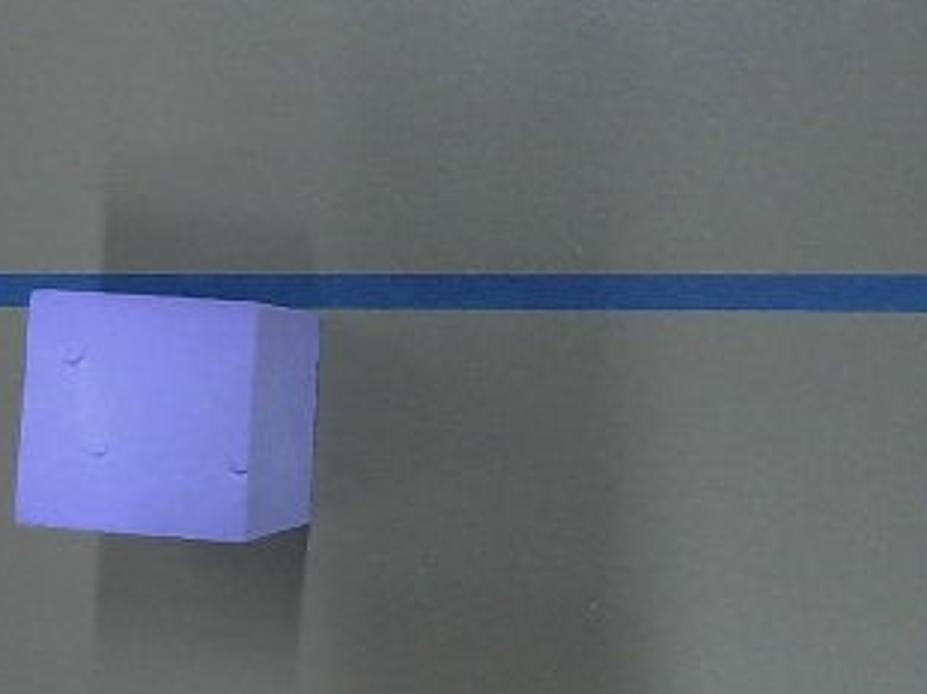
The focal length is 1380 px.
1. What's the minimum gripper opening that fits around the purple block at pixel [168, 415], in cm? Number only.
8.1
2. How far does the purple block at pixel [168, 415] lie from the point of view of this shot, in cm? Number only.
34.6
